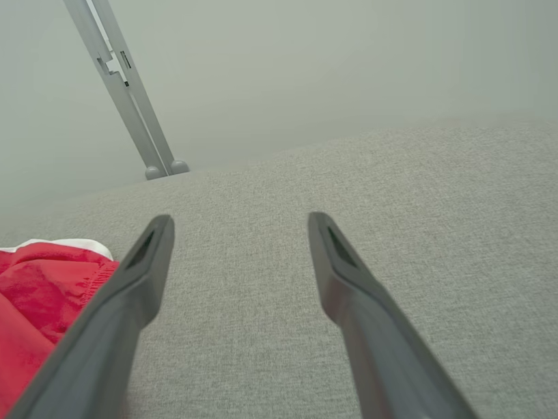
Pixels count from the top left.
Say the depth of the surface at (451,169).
346 mm

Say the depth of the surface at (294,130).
772 mm

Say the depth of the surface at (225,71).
678 mm

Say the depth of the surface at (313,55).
678 mm

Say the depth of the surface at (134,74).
664 mm

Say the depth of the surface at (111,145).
749 mm

